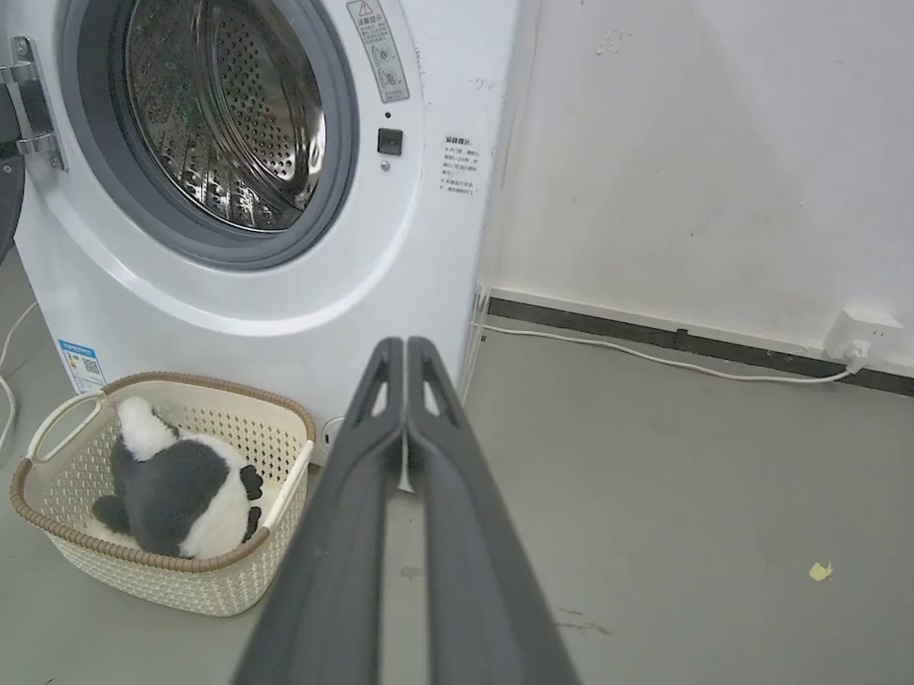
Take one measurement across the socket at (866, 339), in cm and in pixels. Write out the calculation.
Real size ≈ 11.0 cm
Edges: (832, 328), (894, 348)
Size in the image = √((894 − 832)² + (348 − 328)²) = 65 px
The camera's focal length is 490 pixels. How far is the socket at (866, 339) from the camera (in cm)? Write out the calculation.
Depth = focal length × real size ÷ size in the image = 490 × 11.0 ÷ 65 = 82.9 cm
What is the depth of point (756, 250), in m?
0.852
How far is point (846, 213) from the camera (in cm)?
78.2
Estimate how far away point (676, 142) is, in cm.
80.4
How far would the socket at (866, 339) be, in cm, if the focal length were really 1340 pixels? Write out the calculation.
Depth = focal length × real size ÷ size in the image = 1340 × 11.0 ÷ 65 = 226.8 cm
